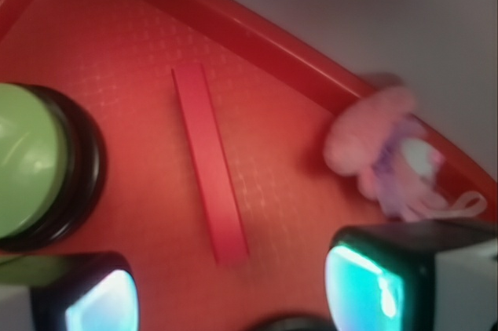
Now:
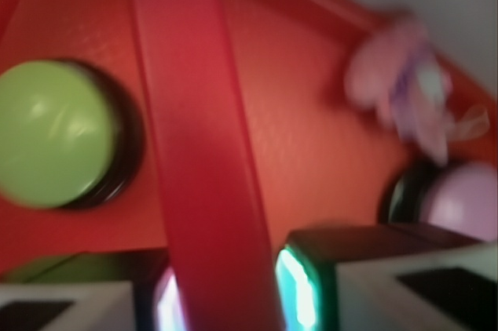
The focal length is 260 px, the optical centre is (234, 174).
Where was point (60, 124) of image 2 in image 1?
[15, 152]
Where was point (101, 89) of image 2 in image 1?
[68, 122]
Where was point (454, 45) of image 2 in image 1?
[443, 117]
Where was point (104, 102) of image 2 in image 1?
[66, 136]
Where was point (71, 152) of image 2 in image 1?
[19, 183]
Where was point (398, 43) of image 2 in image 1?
[382, 111]
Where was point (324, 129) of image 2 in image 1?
[302, 193]
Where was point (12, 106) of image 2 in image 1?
out of view
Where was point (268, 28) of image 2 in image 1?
[252, 86]
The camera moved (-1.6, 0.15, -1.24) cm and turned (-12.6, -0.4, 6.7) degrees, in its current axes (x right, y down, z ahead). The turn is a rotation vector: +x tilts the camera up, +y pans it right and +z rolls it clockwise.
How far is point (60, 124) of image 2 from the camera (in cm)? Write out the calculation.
Match in image 1: (15, 152)
Lens distortion: too large to triangulate
Depth ~ 11.4 cm
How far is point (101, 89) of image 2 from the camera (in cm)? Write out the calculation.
Match in image 1: (68, 122)
Lens distortion: too large to triangulate
Depth ~ 12.3 cm
